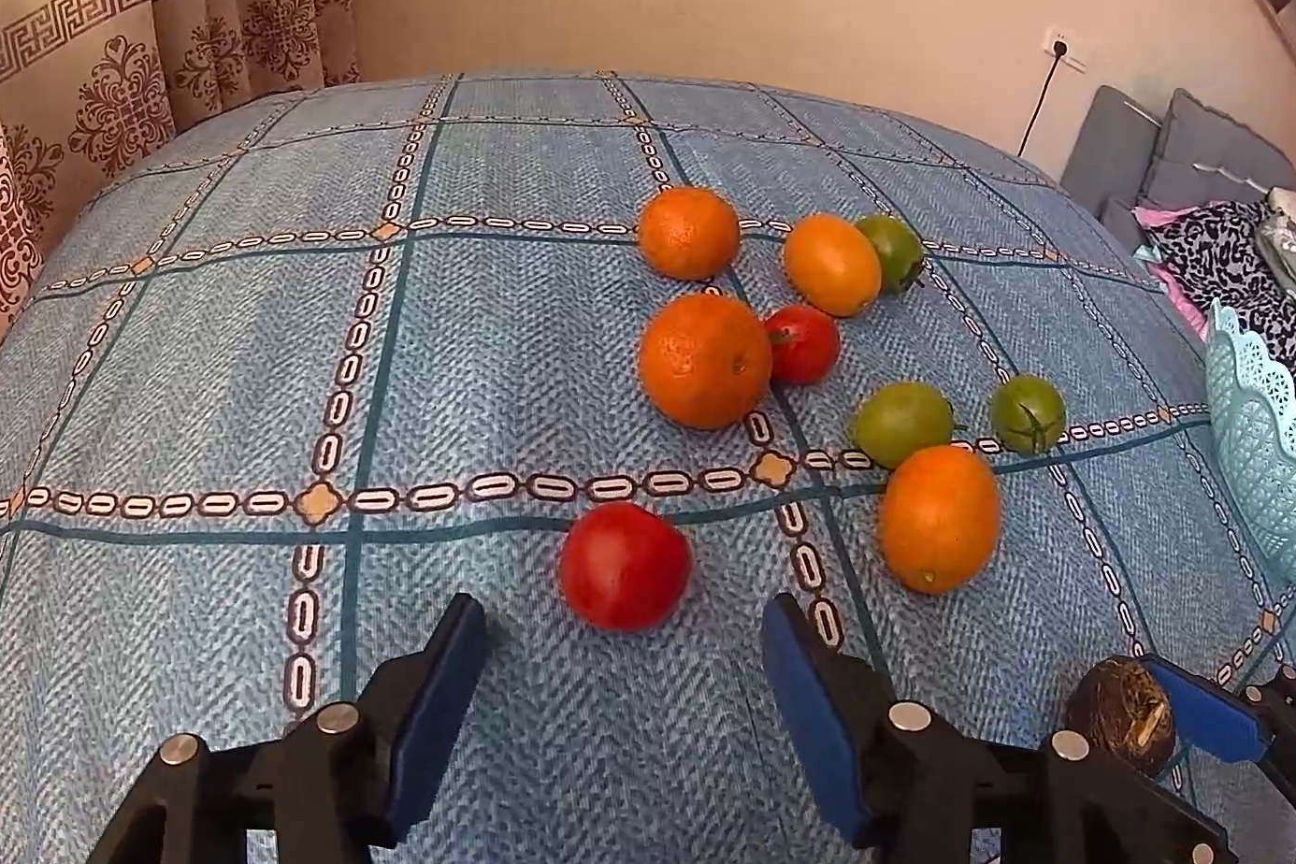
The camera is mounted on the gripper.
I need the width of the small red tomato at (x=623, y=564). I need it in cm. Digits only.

2.8

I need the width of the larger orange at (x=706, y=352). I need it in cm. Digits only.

3.7

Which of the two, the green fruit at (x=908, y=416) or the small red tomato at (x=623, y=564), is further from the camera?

green fruit

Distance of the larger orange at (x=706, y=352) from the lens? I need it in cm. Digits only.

14.6

